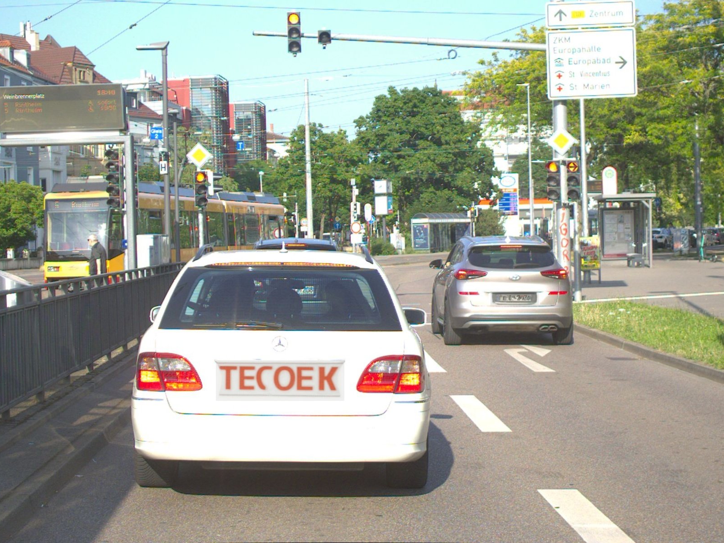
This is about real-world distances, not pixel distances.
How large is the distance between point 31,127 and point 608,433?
33.6ft

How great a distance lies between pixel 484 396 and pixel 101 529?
794cm

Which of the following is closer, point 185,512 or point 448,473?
point 185,512

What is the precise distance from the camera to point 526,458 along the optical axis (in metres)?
11.1

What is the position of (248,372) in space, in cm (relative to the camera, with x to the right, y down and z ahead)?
(-66, 59, 910)

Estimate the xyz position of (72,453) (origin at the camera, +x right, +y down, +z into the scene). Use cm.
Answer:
(-193, 121, 1034)

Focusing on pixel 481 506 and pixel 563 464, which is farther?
pixel 563 464

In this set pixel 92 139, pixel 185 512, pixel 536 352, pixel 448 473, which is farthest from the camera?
pixel 536 352

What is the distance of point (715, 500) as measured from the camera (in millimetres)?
9468

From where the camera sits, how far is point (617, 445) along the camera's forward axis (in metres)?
12.0

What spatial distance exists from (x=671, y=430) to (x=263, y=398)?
17.5ft

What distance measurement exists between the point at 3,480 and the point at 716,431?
6.27 metres

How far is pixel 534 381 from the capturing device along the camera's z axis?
1742cm

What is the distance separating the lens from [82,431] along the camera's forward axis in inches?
451

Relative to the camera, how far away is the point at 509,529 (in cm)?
830

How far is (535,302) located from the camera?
22270 mm

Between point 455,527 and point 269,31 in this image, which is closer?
point 455,527

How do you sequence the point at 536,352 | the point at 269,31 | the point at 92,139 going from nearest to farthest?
the point at 92,139, the point at 536,352, the point at 269,31

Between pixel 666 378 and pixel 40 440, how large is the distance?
9026 millimetres

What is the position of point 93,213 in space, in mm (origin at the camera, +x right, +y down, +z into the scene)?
(-8374, -1800, 48186)

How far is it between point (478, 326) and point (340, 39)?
10012 millimetres

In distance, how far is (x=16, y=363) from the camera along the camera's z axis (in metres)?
11.3

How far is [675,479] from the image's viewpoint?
10.2 meters
